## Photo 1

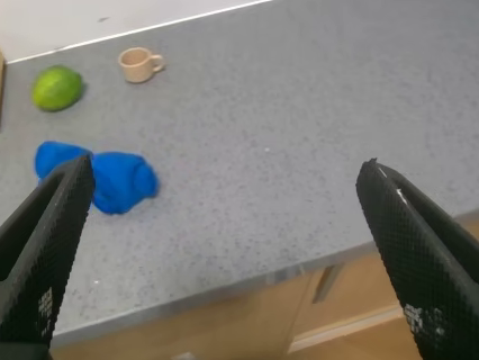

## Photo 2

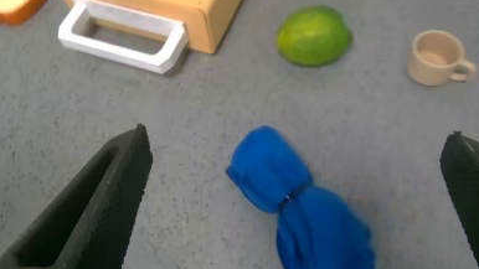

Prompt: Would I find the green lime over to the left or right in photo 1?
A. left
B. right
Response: A.

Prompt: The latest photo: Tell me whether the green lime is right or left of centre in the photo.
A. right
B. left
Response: A.

